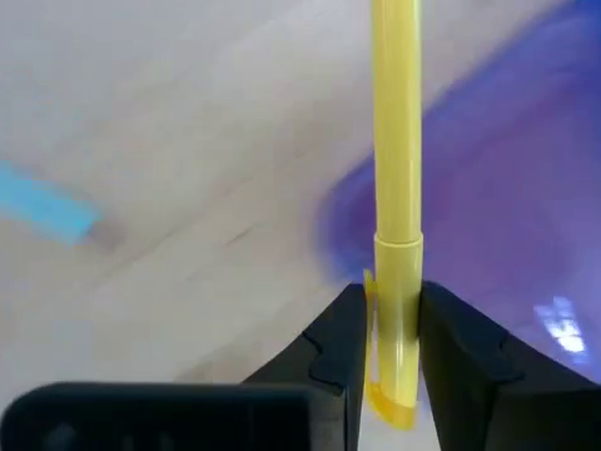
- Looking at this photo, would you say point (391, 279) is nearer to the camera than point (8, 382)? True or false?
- true
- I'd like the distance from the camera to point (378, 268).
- Depth: 95 millimetres.
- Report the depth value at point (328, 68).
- Roughly 158 millimetres from the viewpoint.
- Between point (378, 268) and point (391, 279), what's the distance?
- roughly 4 millimetres
